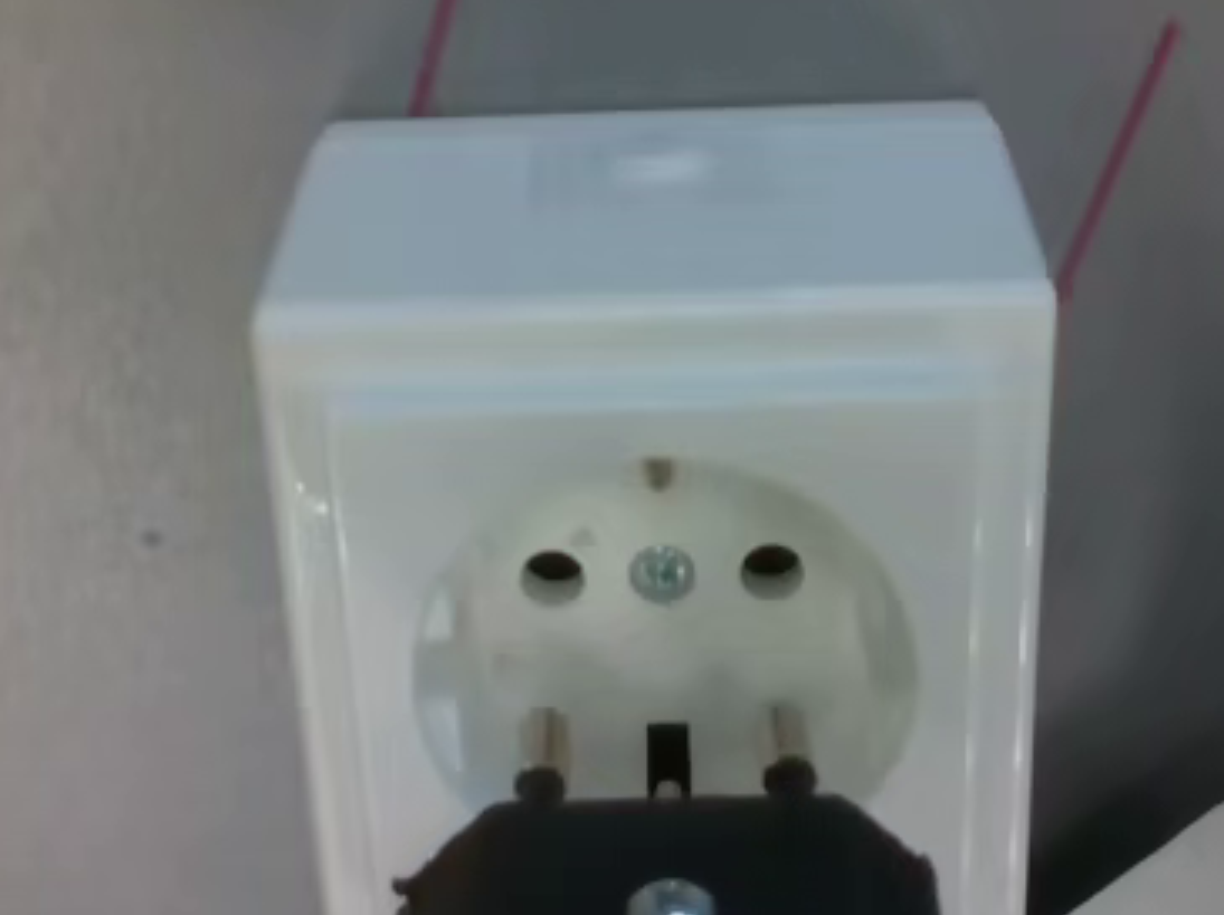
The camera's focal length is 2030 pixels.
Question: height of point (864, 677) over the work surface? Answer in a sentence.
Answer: Point (864, 677) is 1.7 inches above the work surface.

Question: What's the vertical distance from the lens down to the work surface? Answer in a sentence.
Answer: The camera is 7.4 inches above the work surface.

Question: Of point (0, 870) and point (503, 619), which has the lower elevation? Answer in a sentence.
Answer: The one that's lower is point (0, 870).

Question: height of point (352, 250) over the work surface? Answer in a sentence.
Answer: Point (352, 250) is 1.4 inches above the work surface.

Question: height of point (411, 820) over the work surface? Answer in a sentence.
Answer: Measured up from the work surface, point (411, 820) is at 1.9 inches.

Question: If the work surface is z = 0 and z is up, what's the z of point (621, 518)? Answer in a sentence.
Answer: Relative to the work surface, the height of point (621, 518) is 1.4 inches.

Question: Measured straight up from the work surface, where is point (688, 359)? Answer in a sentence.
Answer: Measured up from the work surface, point (688, 359) is at 1.9 inches.

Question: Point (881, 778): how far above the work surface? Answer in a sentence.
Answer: Measured up from the work surface, point (881, 778) is at 2.0 inches.

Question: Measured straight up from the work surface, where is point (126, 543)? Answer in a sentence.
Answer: Point (126, 543) is 0.0 inches above the work surface.

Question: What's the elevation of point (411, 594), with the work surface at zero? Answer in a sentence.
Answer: Relative to the work surface, the height of point (411, 594) is 2.0 inches.

